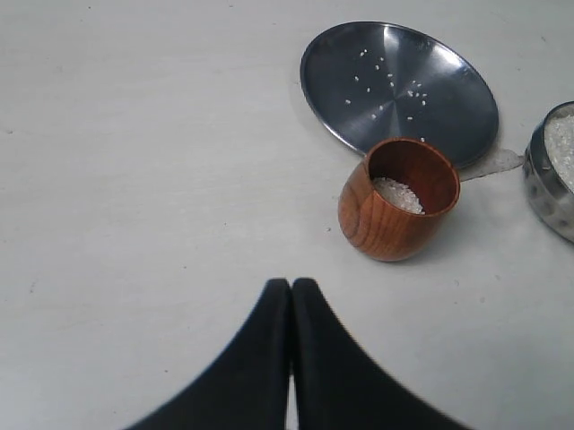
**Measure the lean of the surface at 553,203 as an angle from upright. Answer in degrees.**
9°

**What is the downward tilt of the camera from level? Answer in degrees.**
58°

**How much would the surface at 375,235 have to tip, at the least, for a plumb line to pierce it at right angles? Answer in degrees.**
87°

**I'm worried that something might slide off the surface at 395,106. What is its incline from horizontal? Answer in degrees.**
6°

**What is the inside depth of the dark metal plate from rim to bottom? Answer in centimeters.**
1.6 centimetres

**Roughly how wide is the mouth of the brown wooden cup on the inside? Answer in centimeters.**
6.5 centimetres

